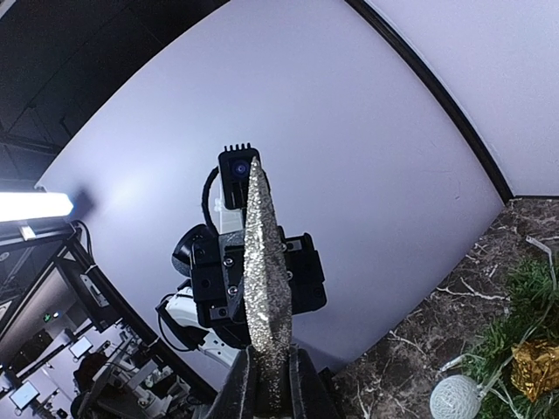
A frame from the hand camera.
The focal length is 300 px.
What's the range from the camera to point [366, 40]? about 69.4 centimetres
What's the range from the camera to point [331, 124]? about 69.8 centimetres
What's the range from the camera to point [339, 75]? about 69.5 centimetres
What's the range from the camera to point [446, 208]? about 71.4 centimetres
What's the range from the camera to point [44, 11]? about 140.6 centimetres
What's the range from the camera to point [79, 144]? about 67.8 centimetres
